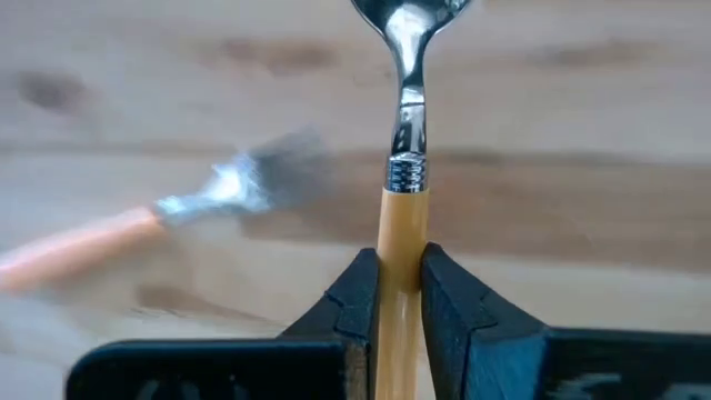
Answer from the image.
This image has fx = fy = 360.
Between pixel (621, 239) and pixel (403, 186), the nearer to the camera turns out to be pixel (403, 186).
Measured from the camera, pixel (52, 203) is 8 in away.
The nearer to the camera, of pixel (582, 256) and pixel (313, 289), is pixel (582, 256).
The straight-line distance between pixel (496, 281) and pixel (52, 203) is 10 in.
